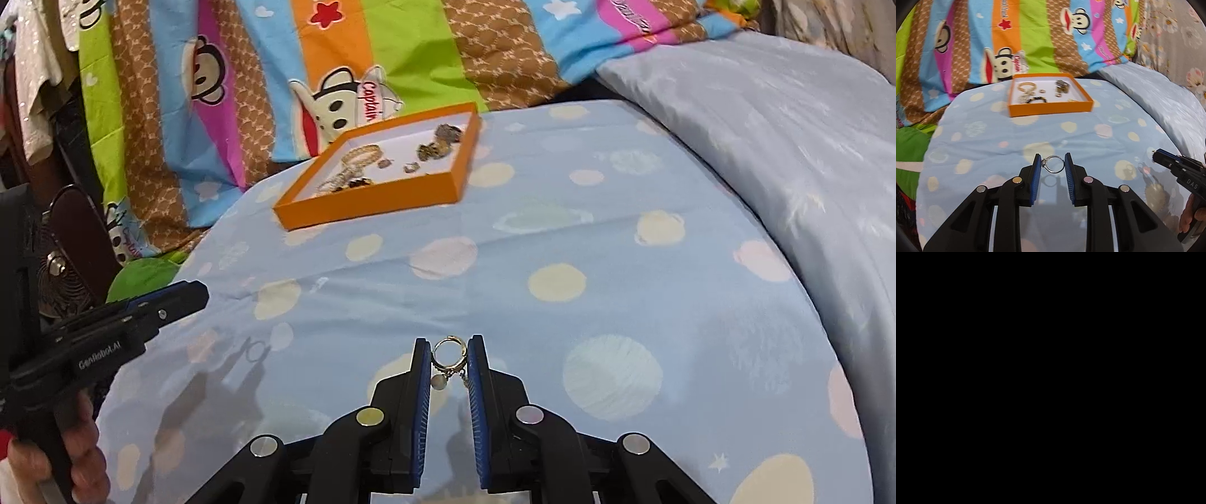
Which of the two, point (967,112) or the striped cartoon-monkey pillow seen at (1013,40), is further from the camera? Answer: The striped cartoon-monkey pillow seen at (1013,40) is the farther one.
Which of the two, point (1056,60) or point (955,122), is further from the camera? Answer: Point (1056,60) is the farther one.
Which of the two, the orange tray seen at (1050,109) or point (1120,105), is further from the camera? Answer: Point (1120,105) is the farther one.
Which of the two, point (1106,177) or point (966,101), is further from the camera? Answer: Point (966,101) is the farther one.
